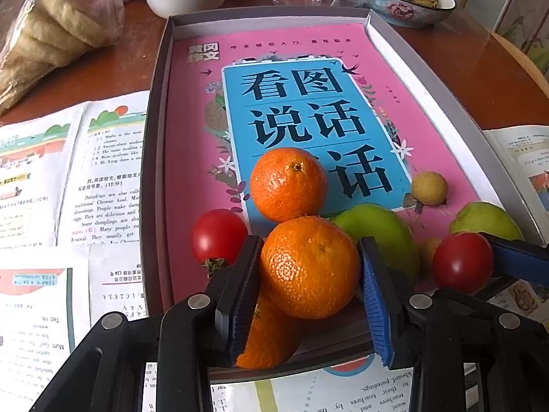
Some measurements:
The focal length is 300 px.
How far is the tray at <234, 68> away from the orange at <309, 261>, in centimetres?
20.9
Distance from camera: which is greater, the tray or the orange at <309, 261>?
tray
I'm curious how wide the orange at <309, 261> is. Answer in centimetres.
3.6
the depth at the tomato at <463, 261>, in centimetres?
11.2
